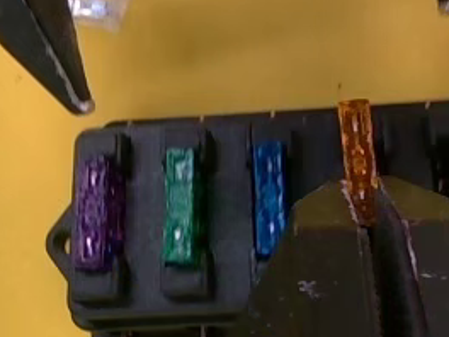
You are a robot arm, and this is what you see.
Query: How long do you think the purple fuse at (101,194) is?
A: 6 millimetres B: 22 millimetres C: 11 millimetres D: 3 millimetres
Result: B
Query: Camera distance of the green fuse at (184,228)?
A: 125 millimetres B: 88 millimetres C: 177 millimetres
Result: A
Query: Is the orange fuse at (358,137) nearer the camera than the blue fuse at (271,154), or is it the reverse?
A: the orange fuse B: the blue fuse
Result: A
